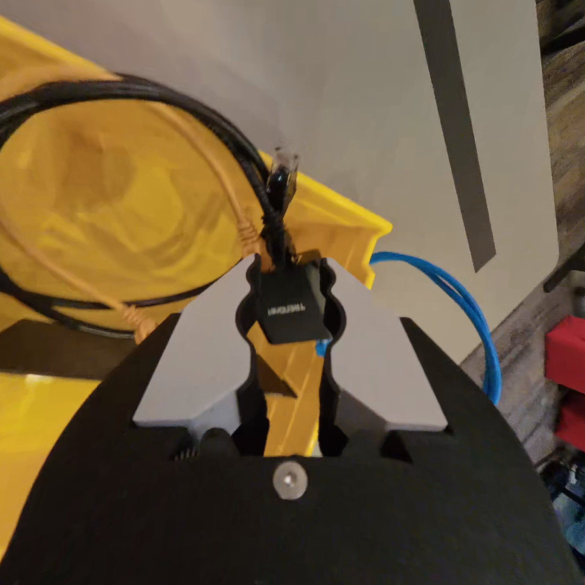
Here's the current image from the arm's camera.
<question>Let me know whether pixel x=466, y=147 is farther from the camera than 6 inches.</question>
<answer>yes</answer>
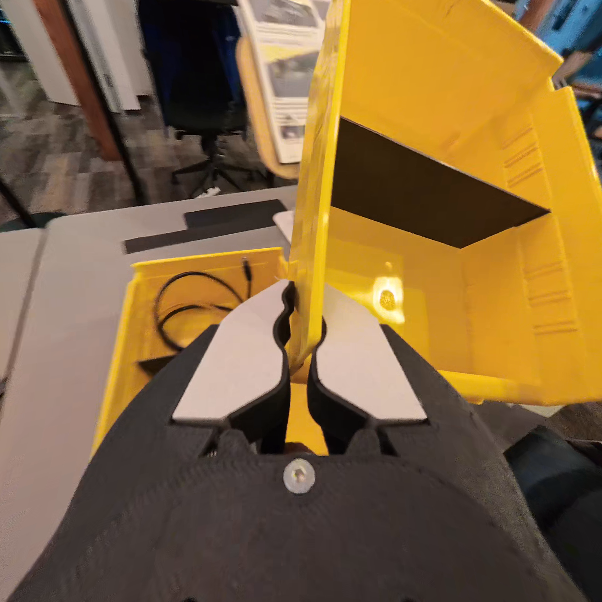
<question>Let me know whether the flat black divider at x=423, y=189 is farther from the camera than 10 inches.</question>
<answer>no</answer>
